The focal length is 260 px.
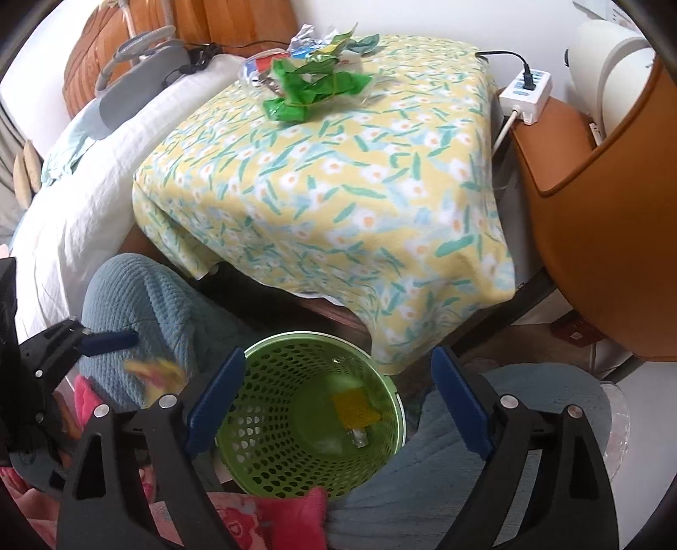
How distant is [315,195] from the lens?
165mm

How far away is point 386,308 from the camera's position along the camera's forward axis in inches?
8.17

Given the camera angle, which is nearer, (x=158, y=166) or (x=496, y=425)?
(x=496, y=425)

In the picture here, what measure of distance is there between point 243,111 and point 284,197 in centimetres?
18.2

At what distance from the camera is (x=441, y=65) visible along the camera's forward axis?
249 mm

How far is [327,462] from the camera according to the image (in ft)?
1.462

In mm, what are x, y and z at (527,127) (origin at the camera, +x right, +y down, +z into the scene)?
(256, -204, 237)

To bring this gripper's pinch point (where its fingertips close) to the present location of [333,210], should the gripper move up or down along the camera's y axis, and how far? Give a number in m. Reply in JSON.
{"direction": "up", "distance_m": 0.080}

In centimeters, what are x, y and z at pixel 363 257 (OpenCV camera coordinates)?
(1.8, -1.5, 18.0)

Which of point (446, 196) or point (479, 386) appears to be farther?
point (446, 196)

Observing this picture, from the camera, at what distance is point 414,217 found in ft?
0.469

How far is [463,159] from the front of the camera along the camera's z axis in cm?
15.5

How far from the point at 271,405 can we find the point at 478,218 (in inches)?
18.56

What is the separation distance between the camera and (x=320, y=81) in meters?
0.174

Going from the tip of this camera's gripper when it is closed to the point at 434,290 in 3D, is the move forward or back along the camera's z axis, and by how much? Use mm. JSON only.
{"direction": "forward", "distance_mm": 31}

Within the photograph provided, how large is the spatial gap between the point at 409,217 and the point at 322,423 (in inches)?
19.52

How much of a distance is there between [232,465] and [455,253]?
378 mm

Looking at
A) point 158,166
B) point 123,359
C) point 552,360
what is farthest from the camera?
point 552,360

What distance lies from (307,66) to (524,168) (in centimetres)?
26.0

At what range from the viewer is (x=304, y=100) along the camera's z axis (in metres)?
0.186

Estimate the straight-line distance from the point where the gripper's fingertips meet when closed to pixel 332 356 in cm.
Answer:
28.5

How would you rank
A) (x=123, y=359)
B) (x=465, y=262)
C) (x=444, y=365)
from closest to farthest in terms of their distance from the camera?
(x=444, y=365)
(x=465, y=262)
(x=123, y=359)

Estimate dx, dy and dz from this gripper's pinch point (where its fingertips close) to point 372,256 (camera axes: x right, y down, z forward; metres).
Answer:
(0.022, -0.051, 0.043)

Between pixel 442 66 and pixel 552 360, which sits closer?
pixel 442 66

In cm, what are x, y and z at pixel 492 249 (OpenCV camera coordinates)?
(9.8, -1.8, 14.5)

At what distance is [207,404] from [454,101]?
0.970ft

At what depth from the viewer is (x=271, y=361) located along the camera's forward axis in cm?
38.7
